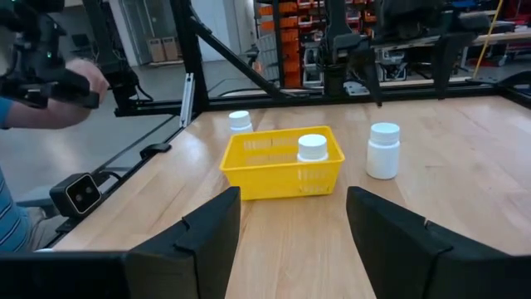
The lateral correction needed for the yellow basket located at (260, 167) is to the left.
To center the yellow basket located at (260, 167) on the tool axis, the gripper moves 18 mm left and 77 mm down.
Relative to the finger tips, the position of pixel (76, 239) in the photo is lower.
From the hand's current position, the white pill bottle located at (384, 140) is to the right.
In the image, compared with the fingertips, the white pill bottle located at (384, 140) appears higher.
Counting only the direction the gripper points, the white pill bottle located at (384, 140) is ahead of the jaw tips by 236 mm.
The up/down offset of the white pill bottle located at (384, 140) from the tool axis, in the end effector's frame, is 55 mm down.
